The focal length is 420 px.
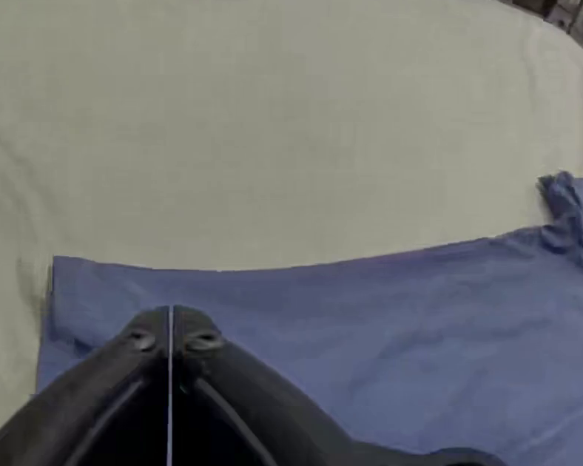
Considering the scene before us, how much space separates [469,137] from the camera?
0.450 meters

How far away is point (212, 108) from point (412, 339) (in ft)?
0.807

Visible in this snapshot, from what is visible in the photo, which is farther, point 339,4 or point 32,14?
point 339,4

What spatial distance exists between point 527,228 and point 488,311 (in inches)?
4.73

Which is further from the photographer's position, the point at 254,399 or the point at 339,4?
the point at 339,4

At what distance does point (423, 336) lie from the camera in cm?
27.7

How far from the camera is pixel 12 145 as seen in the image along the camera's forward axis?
0.258 meters

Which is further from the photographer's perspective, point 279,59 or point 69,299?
point 279,59

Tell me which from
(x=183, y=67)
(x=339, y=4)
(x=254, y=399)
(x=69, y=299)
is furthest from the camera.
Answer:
(x=339, y=4)

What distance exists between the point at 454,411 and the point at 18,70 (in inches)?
17.38

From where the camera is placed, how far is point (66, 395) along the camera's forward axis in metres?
0.071

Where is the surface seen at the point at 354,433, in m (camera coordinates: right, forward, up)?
(0.041, 0.229, -0.113)

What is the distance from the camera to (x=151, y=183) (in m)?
0.283

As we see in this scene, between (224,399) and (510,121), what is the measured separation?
0.549 meters

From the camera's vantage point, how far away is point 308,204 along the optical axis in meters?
0.318

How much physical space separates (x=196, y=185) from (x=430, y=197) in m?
0.203

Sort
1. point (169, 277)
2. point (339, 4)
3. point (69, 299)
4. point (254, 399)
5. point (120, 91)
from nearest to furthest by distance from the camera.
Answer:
point (254, 399) → point (69, 299) → point (169, 277) → point (120, 91) → point (339, 4)

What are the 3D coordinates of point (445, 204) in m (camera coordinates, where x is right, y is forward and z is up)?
(0.136, 0.366, 0.019)

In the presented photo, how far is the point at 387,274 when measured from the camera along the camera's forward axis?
296 mm

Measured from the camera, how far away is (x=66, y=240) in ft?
0.768

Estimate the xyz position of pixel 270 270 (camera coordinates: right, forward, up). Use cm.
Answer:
(-1.3, 27.2, -2.4)

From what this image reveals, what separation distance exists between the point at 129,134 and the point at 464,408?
313 mm

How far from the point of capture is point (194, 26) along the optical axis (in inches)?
17.43
